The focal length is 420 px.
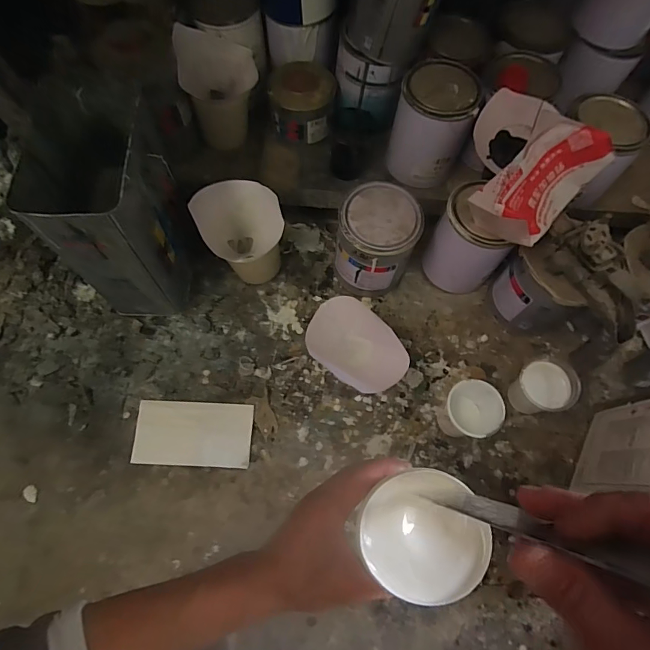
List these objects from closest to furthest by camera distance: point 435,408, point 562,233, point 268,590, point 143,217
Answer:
point 268,590
point 143,217
point 562,233
point 435,408

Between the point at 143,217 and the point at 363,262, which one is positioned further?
the point at 363,262

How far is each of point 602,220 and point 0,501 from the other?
0.80 m

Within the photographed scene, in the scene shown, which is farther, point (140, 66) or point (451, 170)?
point (451, 170)

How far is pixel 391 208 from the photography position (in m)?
0.54

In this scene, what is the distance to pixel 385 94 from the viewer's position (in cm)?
60.1

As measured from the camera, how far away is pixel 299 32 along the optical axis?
589 mm

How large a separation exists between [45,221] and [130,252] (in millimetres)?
78

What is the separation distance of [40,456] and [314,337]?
0.39m

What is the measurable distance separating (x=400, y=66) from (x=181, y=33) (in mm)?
302

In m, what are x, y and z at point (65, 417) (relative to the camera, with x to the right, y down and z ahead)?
(-0.345, 0.123, 0.559)

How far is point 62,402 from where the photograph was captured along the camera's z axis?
1.855ft

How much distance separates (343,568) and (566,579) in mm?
188

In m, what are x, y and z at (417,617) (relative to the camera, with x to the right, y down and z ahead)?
(0.110, 0.347, 0.498)

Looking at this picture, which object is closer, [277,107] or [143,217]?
[143,217]

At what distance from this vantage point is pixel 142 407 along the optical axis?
1.862ft

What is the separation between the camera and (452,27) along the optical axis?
585mm

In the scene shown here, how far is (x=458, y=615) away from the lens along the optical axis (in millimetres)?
500

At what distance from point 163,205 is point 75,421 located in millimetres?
308

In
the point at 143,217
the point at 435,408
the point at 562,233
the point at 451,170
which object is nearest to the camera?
the point at 143,217

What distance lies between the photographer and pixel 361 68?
1.891 ft

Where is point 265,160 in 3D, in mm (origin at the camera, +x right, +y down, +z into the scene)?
(-93, -258, 657)

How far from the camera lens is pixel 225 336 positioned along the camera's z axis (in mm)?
613
